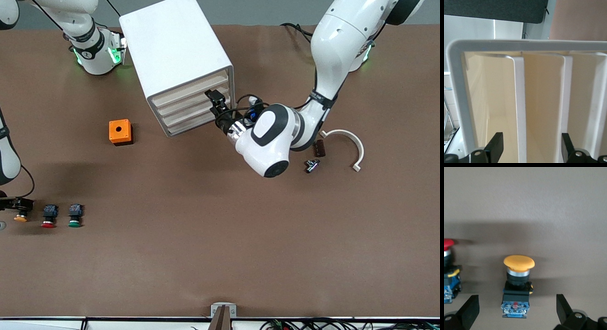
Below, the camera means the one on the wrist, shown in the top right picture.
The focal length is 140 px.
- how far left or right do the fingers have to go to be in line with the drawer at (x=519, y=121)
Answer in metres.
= left: 0.018
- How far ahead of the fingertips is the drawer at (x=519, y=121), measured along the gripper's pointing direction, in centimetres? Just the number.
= 3.0
